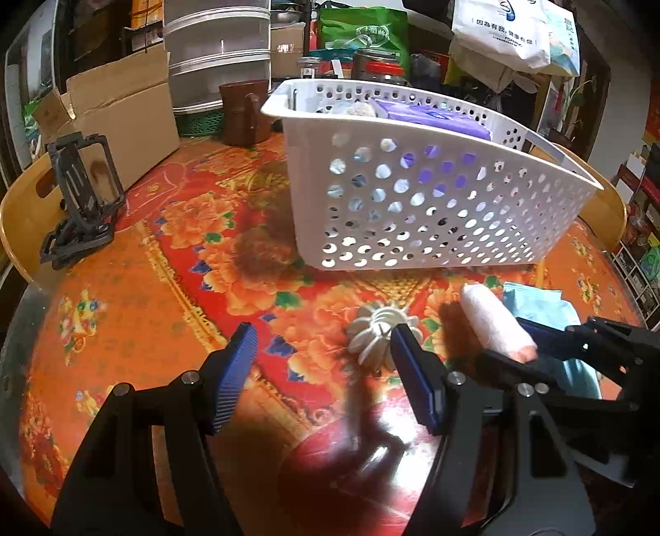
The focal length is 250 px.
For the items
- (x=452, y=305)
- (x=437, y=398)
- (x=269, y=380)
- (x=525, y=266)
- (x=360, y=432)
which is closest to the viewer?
(x=437, y=398)

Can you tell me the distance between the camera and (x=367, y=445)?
0.12m

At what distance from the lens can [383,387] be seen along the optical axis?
140mm

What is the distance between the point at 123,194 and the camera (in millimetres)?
240

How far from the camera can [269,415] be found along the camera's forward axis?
0.412ft

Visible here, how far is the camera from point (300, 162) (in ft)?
0.40

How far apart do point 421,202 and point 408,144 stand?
0.131ft

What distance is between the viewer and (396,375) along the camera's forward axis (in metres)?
0.15

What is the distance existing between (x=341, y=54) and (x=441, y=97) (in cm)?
77.0

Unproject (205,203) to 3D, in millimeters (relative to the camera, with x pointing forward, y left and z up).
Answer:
(266, 136, 67)

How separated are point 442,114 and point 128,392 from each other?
305 millimetres

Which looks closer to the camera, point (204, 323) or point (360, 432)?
point (360, 432)

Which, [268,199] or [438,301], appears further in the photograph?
[268,199]

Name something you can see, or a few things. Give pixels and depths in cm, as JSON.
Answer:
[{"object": "ribbed ball", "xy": [378, 336], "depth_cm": 12.9}]

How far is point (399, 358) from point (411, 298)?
9.7 cm

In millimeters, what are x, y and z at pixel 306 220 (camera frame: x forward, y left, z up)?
(154, 10, 25)

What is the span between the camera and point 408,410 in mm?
129

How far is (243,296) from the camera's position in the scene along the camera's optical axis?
183 mm
